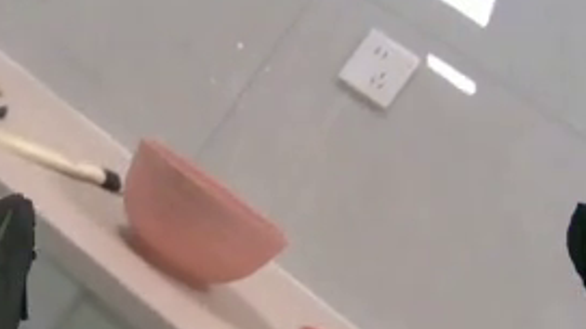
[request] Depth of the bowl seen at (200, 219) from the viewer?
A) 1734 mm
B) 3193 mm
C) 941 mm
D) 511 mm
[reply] D
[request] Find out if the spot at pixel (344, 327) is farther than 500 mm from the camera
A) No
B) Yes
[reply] B
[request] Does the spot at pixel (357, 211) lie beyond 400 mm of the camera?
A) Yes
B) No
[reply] A
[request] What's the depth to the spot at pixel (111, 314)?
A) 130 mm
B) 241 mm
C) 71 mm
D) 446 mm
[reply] D
